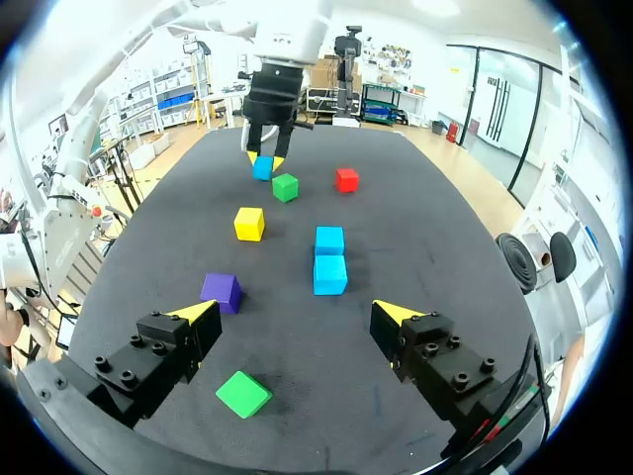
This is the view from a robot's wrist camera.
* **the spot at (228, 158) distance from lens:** 442 millimetres
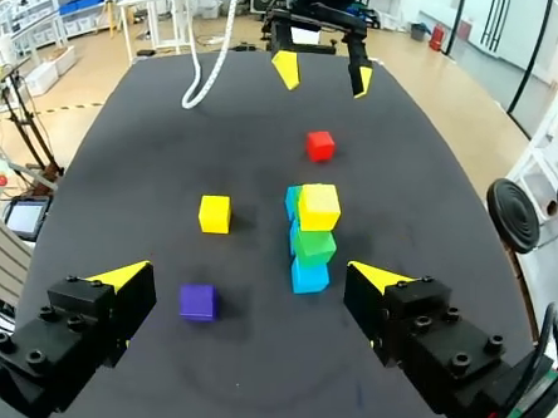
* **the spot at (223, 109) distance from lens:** 430 millimetres
